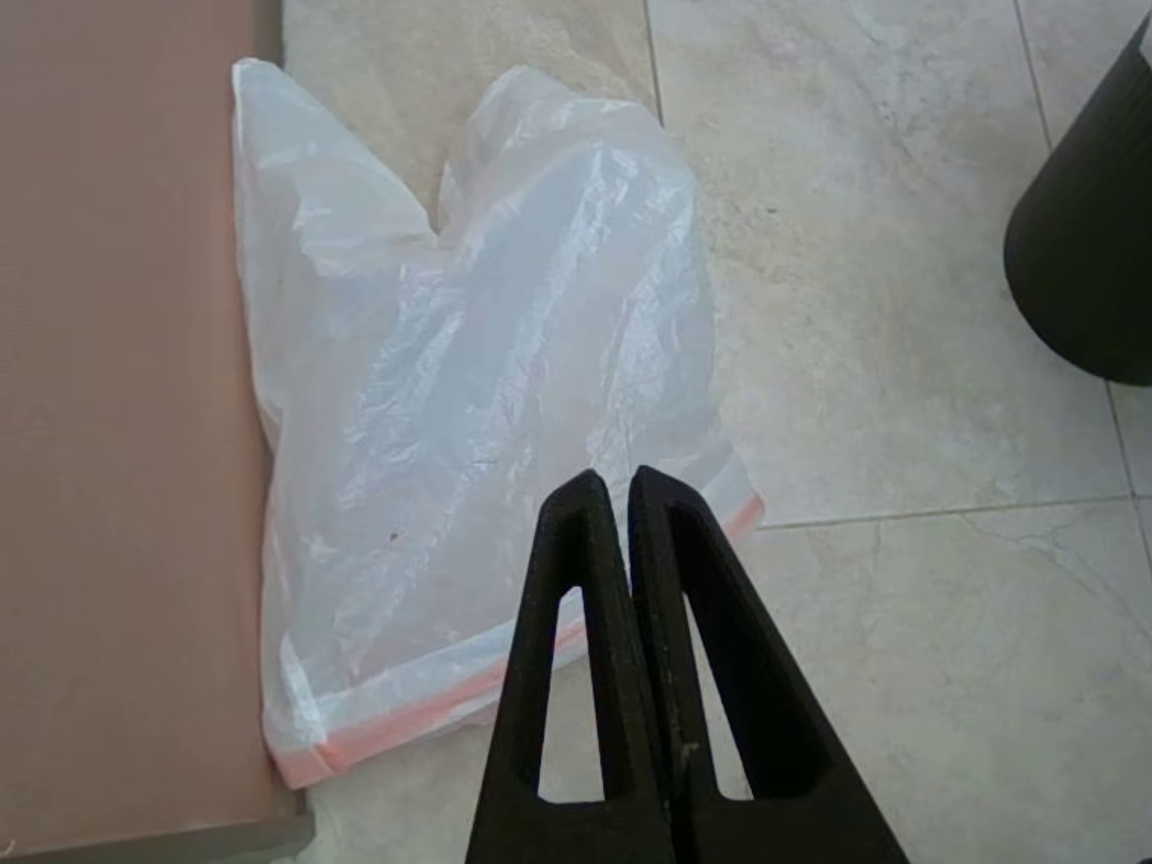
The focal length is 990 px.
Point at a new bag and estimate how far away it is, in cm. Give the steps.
Position in the image: (461, 397)
Endpoints: (264, 425), (715, 399)
Size in pixels = √((715 - 264)² + (425 - 399)²) = 452 px
Physical size ≈ 27.2 cm
Depth = focal length · physical size / size in pixels = 990 · 27.2 / 452 = 59.6 cm
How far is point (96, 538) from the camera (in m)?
0.390
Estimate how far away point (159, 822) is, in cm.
42.5
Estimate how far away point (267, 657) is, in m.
0.567
